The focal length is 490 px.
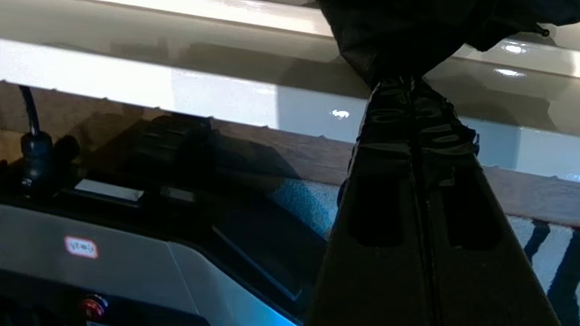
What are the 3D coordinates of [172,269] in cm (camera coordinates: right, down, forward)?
(-10.9, 10.0, 49.3)

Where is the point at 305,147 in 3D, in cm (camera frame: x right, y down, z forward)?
(2.3, -2.2, 68.4)

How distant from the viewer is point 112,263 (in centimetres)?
51.1

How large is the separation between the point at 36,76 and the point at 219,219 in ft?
1.048

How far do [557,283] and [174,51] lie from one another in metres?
0.678

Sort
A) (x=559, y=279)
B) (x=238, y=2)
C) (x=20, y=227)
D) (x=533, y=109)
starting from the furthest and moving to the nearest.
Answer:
(x=559, y=279) → (x=20, y=227) → (x=238, y=2) → (x=533, y=109)

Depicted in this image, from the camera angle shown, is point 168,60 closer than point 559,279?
Yes

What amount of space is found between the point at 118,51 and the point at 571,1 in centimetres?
17.4

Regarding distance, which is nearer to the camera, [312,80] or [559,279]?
[312,80]

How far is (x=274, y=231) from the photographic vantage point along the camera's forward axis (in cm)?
57.8

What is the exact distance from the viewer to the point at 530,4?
0.555 ft

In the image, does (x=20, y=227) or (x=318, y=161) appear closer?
(x=20, y=227)

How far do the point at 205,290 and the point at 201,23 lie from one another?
329mm

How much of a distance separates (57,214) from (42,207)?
1.8 cm

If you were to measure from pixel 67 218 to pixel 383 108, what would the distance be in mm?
443

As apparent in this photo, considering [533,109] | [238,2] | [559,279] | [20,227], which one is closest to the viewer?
[533,109]

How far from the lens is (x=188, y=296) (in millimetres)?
507

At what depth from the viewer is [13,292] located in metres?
0.582

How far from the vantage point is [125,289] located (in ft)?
1.725

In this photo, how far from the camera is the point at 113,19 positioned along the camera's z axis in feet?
0.743

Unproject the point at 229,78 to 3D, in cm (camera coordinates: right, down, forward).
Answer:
(-2.1, -3.1, 18.0)

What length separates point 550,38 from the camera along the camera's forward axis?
0.664ft

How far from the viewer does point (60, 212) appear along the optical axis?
500 mm
